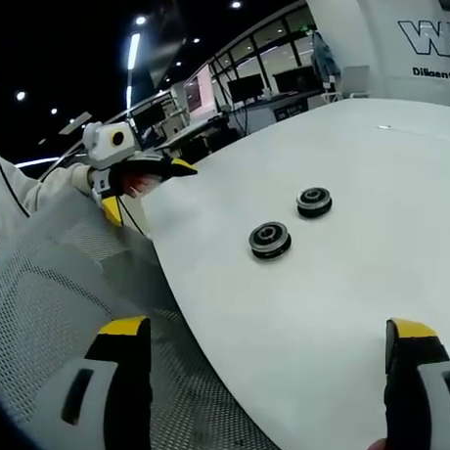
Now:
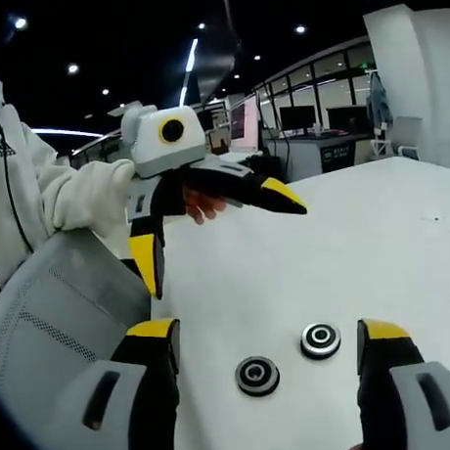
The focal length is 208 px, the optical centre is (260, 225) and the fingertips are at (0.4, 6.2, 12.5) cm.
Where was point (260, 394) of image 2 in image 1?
[275, 254]
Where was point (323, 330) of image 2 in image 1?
[314, 191]
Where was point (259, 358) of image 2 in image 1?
[268, 224]
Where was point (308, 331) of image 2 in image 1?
[301, 194]
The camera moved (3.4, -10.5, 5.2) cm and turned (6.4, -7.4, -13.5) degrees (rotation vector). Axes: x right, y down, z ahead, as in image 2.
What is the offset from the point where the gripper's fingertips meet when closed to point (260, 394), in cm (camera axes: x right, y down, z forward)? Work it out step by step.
Match in image 1: (275, 254)
Lens distortion: too large to triangulate
Estimated depth ≈ 15.2 cm
Right of the camera ≈ -0.1 cm
Down from the camera ≈ 16.5 cm
From the fingertips = (right, down, depth) − fingertips = (-0.1, 16.5, 15.2) − (0.4, 6.2, 12.5) = (-0.5, 10.3, 2.7) cm
Between the fingers? no
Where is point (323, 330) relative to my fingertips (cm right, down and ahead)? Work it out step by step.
Match in image 1: (314, 191)
Lens distortion: too large to triangulate
Estimated depth ≈ 19.3 cm
Right of the camera ≈ 6.6 cm
Down from the camera ≈ 11.1 cm
From the fingertips = (right, down, depth) − fingertips = (6.6, 11.1, 19.3) − (0.4, 6.2, 12.5) = (6.2, 4.9, 6.8) cm
Between the fingers? no
